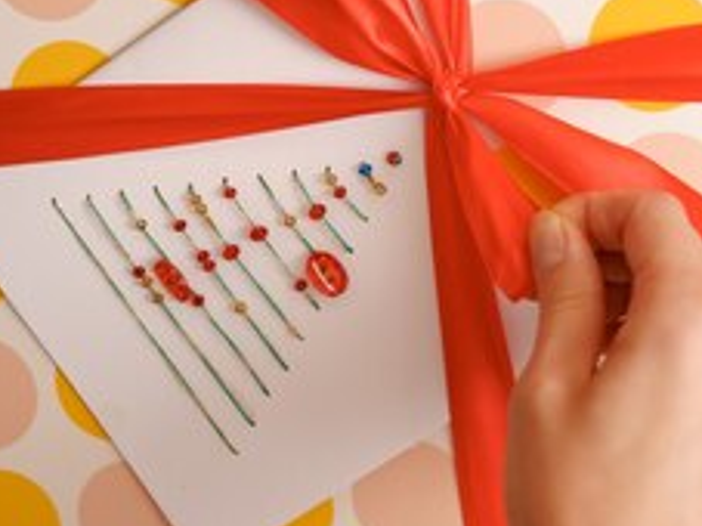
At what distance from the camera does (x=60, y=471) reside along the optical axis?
682mm

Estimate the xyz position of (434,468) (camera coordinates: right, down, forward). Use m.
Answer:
(0.03, 0.08, 0.65)

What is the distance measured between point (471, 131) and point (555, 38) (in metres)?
0.05

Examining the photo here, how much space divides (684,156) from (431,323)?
122 millimetres

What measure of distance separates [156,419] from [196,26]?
162 mm

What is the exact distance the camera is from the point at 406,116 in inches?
24.6

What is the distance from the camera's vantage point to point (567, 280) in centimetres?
55

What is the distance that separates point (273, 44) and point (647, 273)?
0.19 metres

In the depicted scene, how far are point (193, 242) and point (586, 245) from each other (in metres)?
0.17

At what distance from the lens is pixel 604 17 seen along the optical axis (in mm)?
614

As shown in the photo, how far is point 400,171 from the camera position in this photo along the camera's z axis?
2.07ft

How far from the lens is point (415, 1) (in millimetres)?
623

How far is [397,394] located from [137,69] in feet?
0.55

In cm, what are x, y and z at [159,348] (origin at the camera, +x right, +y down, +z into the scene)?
(-8, 3, 66)

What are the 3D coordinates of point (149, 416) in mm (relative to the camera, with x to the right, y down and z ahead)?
(-81, 62, 669)

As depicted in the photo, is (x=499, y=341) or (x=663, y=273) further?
(x=499, y=341)

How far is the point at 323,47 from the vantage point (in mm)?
626

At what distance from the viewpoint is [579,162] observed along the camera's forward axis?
60cm

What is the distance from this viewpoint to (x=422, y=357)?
0.64 m
